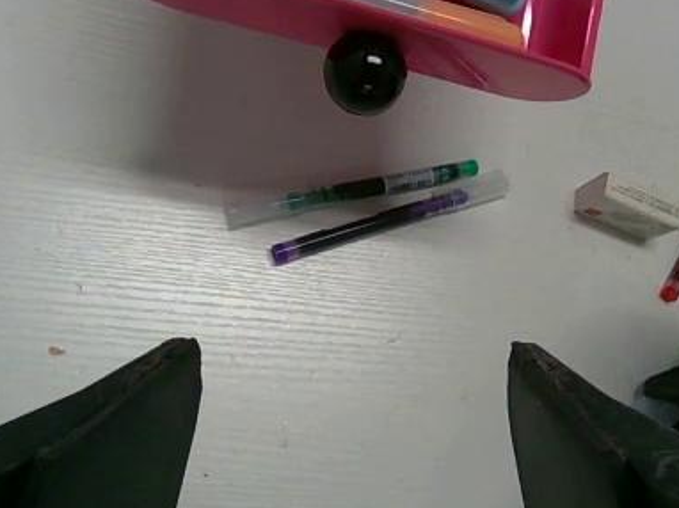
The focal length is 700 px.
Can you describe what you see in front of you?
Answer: Two pens, one with green ends and one with purple ends, lie on a pale wood-grained surface between my dark gripper fingers and a pink drawer-like container with a round black knob, with a small whitish block off to the right.
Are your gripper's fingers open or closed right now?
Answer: Open, spread apart
How far off is the green pen @ (x=379, y=183) from whoever took this picture? Measure in millimeters. Digits only.
Answer: 368
If you measured from the camera, how much farther would point (x=224, y=18) be than point (x=560, y=375)? Measure in millimeters. Digits only.
Answer: 145
In this picture, how far from the camera is the dark purple pen @ (x=372, y=222)? Measure in millimeters. Digits only.
Answer: 364
